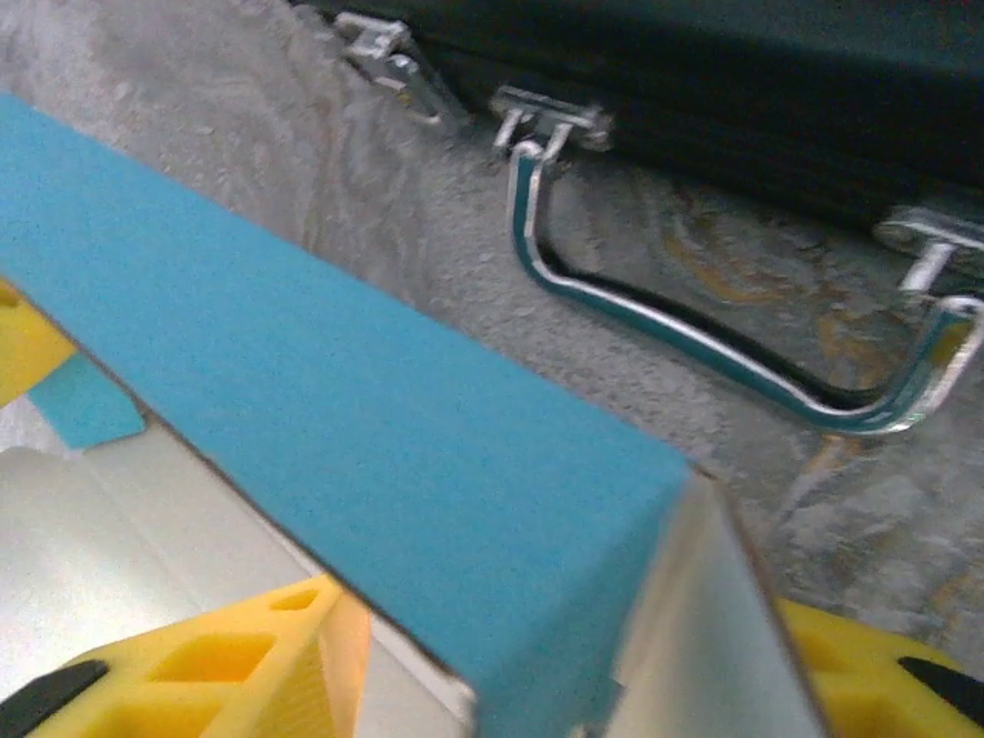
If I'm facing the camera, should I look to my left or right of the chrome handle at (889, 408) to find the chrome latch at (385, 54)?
right
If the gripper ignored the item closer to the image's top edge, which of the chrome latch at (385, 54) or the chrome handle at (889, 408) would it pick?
the chrome handle
